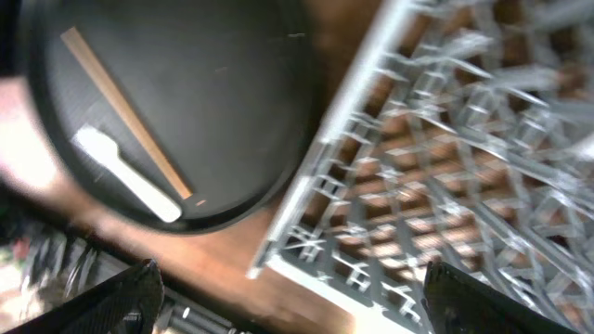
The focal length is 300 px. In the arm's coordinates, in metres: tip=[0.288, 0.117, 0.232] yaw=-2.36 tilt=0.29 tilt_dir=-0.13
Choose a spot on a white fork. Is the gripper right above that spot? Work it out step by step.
White fork: pixel (130, 176)
Going straight down, the gripper lands at: (335, 157)
Offset right in the picture ≈ -0.260 m
Offset up in the picture ≈ -0.038 m
Picture right, in the arm's axes = (cos(yaw), sin(yaw)) = (cos(-2.36), sin(-2.36)) = (-0.710, -0.704)
Picture up, in the arm's axes = (-sin(yaw), cos(yaw)) = (0.704, -0.710)
Move = offset right * picture right + offset up * picture up = -0.260 * (-0.710, -0.704) + (-0.038) * (0.704, -0.710) = (0.158, 0.210) m
Target = tip + move = (0.288, 0.117) + (0.158, 0.210) = (0.446, 0.327) m
Distance to move = sqrt(0.158^2 + 0.210^2) = 0.263 m
Lined up (within 0.02 m)? 0.263 >= 0.02, so no
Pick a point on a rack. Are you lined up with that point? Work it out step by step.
Rack: pixel (445, 167)
Going straight down, the gripper lands at: (335, 157)
Offset right in the picture ≈ 0.112 m
Offset up in the picture ≈ -0.008 m
Picture right, in the arm's axes = (cos(yaw), sin(yaw)) = (cos(-2.36), sin(-2.36)) = (-0.710, -0.704)
Picture up, in the arm's axes = (-sin(yaw), cos(yaw)) = (0.704, -0.710)
Move = offset right * picture right + offset up * picture up = 0.112 * (-0.710, -0.704) + (-0.008) * (0.704, -0.710) = (-0.085, -0.073) m
Target = tip + move = (0.288, 0.117) + (-0.085, -0.073) = (0.203, 0.044) m
Distance to move = sqrt((-0.085)^2 + (-0.073)^2) = 0.112 m
Lined up (within 0.02 m)? 0.112 >= 0.02, so no
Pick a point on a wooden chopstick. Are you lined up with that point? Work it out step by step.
Wooden chopstick: pixel (125, 117)
Going straight down, the gripper lands at: (335, 157)
Offset right in the picture ≈ -0.258 m
Offset up in the picture ≈ 0.038 m
Picture right, in the arm's axes = (cos(yaw), sin(yaw)) = (cos(-2.36), sin(-2.36)) = (-0.710, -0.704)
Picture up, in the arm's axes = (-sin(yaw), cos(yaw)) = (0.704, -0.710)
Move = offset right * picture right + offset up * picture up = -0.258 * (-0.710, -0.704) + 0.038 * (0.704, -0.710) = (0.210, 0.155) m
Target = tip + move = (0.288, 0.117) + (0.210, 0.155) = (0.498, 0.272) m
Distance to move = sqrt(0.210^2 + 0.155^2) = 0.261 m
Lined up (within 0.02 m)? 0.261 >= 0.02, so no
